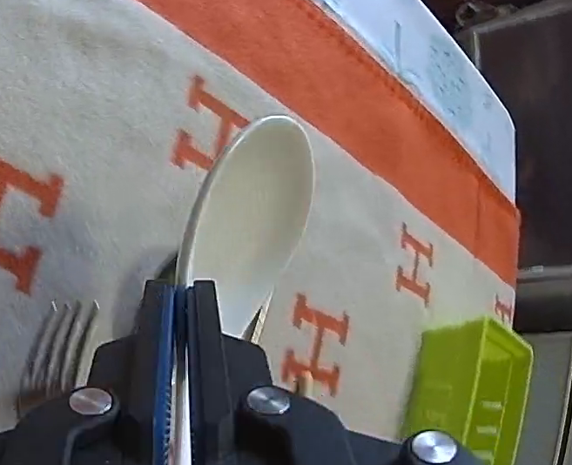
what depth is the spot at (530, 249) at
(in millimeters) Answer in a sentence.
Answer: The range from the camera to the spot at (530, 249) is 839 mm.
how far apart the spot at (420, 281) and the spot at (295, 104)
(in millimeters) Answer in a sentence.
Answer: Measured in 3D, the distance from the spot at (420, 281) to the spot at (295, 104) is 151 mm.
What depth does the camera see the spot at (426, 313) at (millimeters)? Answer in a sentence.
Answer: Relative to the camera, the spot at (426, 313) sits at a depth of 349 mm.
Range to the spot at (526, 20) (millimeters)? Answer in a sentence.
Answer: From where the picture was taken, the spot at (526, 20) is about 978 mm away.
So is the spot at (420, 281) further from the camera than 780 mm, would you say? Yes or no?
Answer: no
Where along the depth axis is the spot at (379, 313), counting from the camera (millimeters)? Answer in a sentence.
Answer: The camera is separated from the spot at (379, 313) by 308 mm.
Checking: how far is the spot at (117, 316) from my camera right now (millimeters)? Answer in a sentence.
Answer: The spot at (117, 316) appears at a camera distance of 188 mm.
